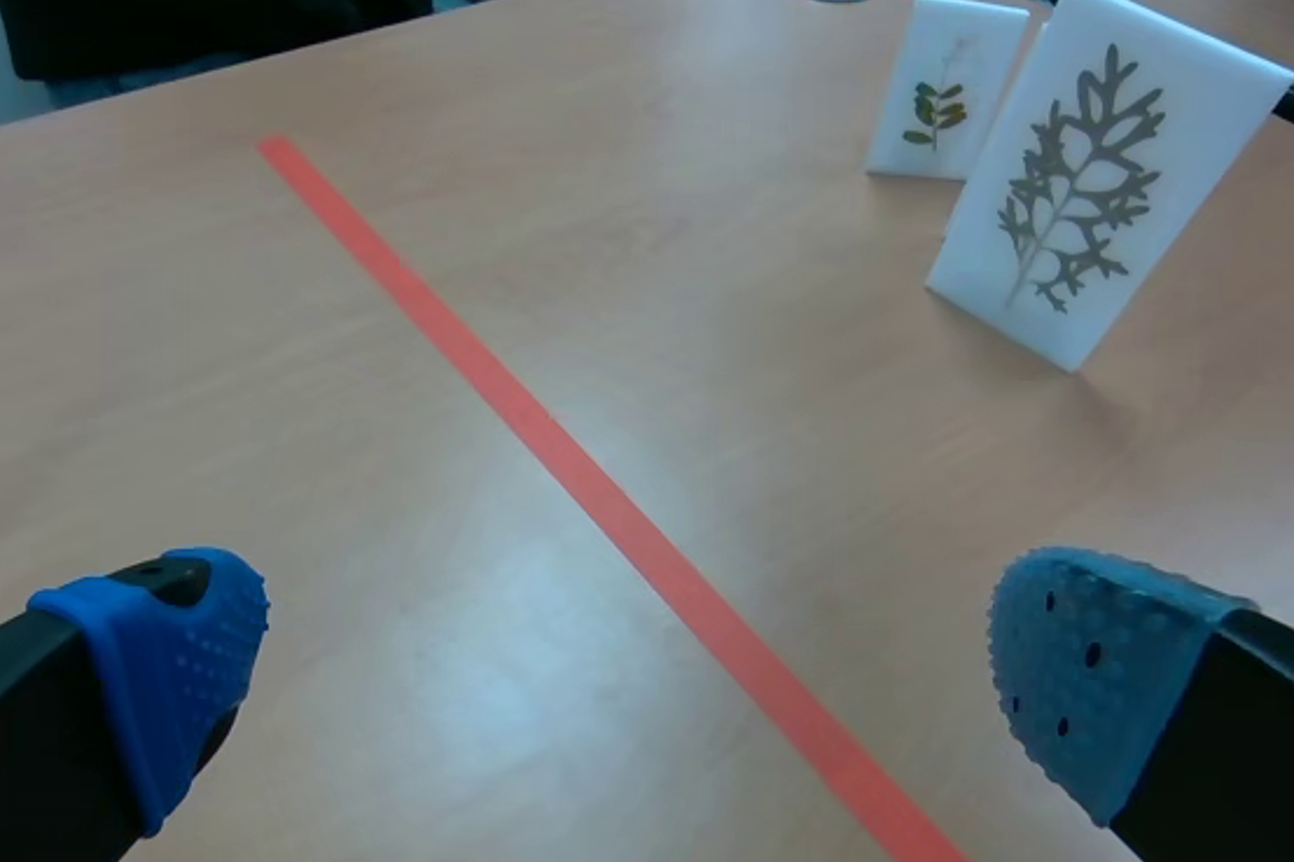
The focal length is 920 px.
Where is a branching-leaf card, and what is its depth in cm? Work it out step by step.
Location: (1098, 167)
Edges: (998, 120), (1188, 226)
Size in pixels = sqrt((1188 - 998)^2 + (226 - 120)^2) = 218 px
Real size: about 8.8 cm
Distance = focal length * real size / size in pixels = 920 * 8.8 / 218 = 37.1 cm
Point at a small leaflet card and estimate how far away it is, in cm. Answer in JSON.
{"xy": [947, 89], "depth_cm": 49.3}
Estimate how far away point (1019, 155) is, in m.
0.395
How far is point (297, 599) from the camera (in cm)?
34.1
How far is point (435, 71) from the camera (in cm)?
54.0
